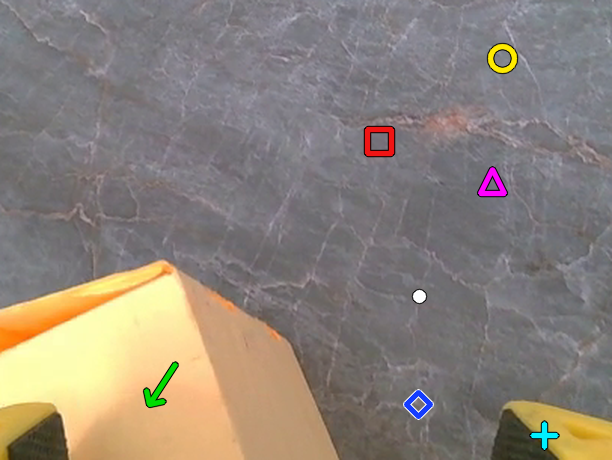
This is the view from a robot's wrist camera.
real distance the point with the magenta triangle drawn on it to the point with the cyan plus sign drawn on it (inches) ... 5
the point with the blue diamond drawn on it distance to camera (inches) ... 7
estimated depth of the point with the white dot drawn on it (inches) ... 8
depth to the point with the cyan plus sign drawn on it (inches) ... 3
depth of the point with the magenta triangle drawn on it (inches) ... 8
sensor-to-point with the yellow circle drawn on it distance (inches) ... 8
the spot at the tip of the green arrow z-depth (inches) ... 4
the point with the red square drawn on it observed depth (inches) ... 8
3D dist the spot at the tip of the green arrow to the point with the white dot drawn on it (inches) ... 5
